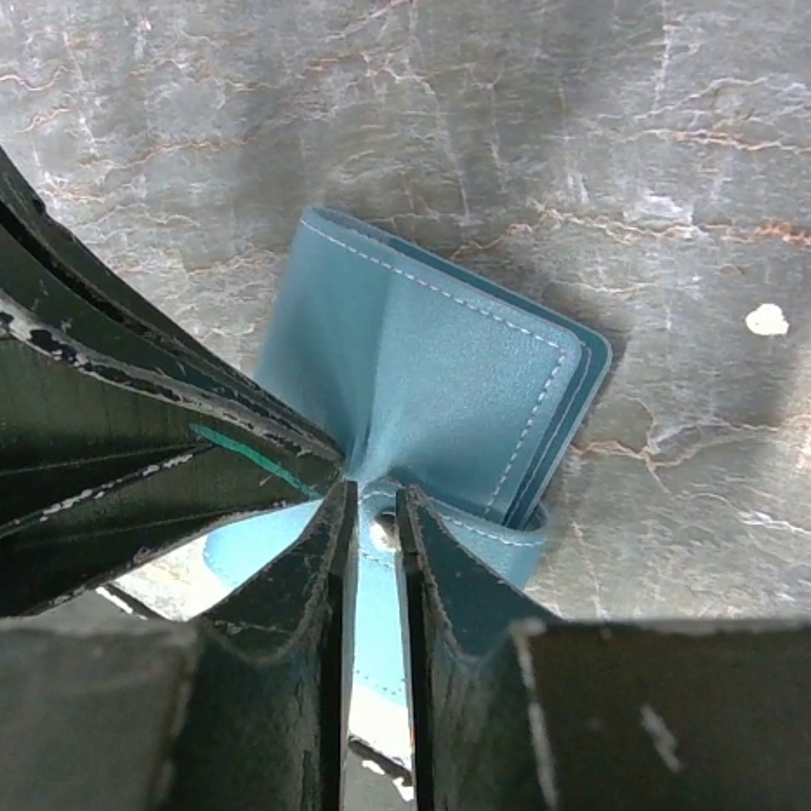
what's the side-to-side gap from the fingers to the teal wallet @ (450,386)
Measure in mm. Number only. Use signs: + is right. -> 16
